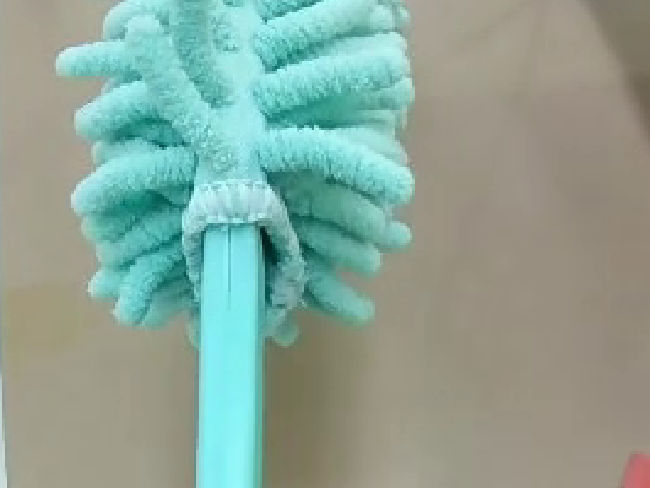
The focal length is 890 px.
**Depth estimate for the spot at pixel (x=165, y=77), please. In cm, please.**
about 14.1 cm

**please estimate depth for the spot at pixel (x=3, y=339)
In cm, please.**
about 47.3 cm

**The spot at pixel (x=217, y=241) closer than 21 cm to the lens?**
yes

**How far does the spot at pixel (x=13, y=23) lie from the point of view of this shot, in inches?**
about 23.5 in

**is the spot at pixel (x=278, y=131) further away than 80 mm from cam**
yes

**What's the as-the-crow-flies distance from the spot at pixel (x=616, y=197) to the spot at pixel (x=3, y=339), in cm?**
about 37.0 cm

